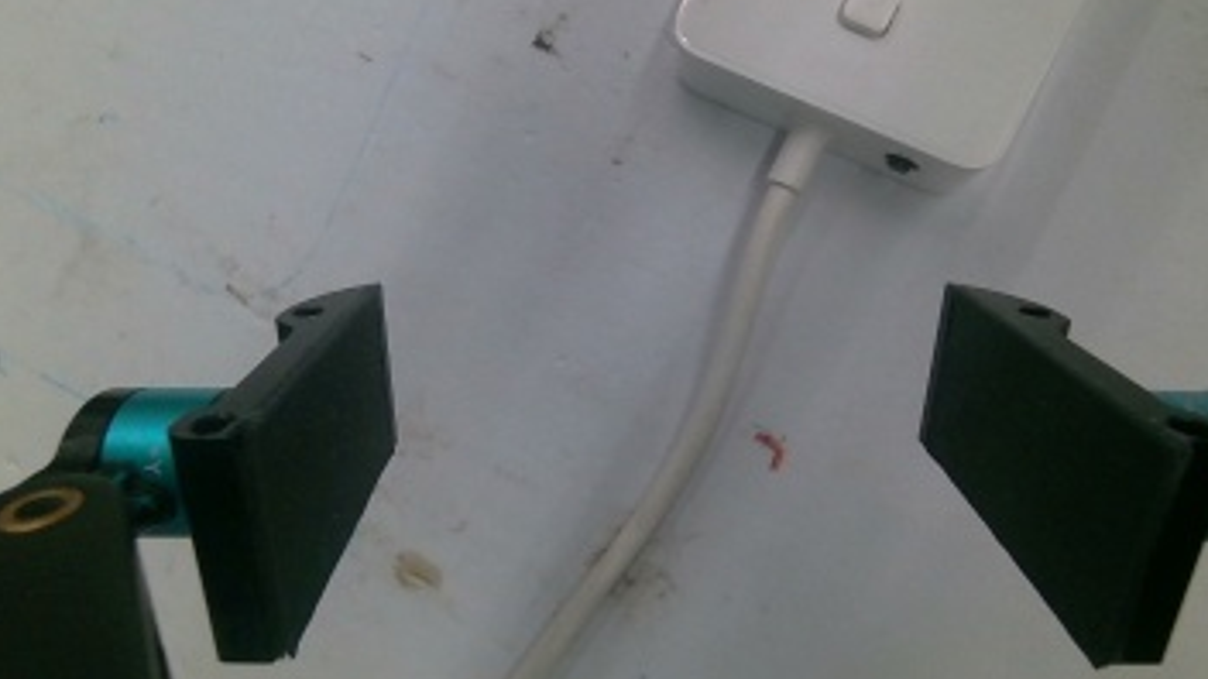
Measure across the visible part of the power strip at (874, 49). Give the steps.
Real size: about 8.6 cm
Edges: (684, 49), (1055, 49)
Size in the image = 1055 - 684 = 371 px
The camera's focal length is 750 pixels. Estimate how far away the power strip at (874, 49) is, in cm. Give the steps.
Depth = focal length * real size / size in the image = 750 * 8.6 / 371 = 17.4 cm
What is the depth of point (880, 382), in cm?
20.3
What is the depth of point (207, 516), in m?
0.073
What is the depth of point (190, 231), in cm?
24.1
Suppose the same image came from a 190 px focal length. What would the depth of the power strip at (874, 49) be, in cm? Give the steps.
Depth = focal length * real size / size in the image = 190 * 8.6 / 371 = 4.4 cm
